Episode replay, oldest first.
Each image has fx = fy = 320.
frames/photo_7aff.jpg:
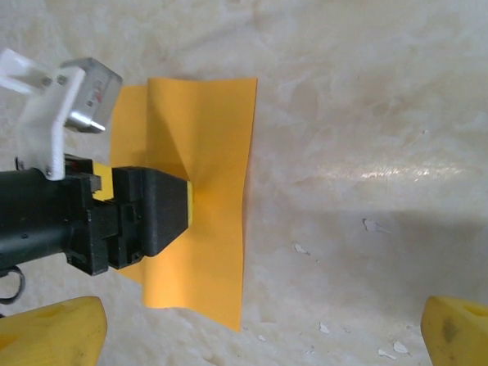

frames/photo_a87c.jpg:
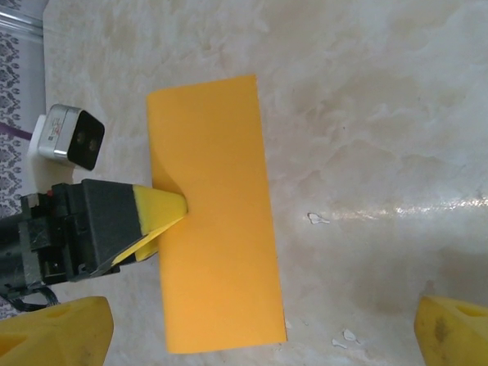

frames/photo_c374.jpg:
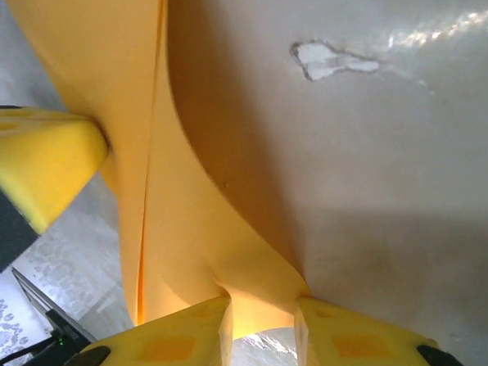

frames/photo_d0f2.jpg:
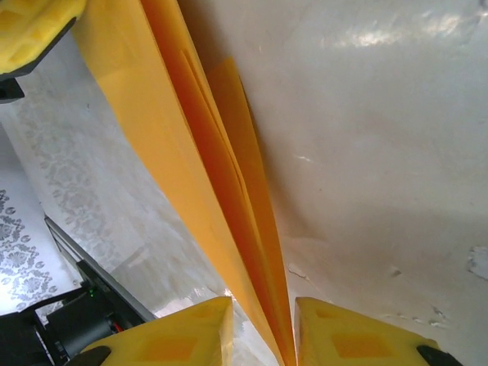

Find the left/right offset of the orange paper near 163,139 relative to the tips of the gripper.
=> Left: 3.7 centimeters.
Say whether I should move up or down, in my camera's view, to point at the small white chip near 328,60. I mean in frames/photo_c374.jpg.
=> Up.
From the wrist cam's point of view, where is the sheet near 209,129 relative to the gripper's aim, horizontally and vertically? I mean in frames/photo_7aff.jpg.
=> Left: 4.2 centimeters, up: 0.5 centimeters.
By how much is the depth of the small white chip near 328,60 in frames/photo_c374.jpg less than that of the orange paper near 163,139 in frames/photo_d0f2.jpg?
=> 6.3 centimeters.
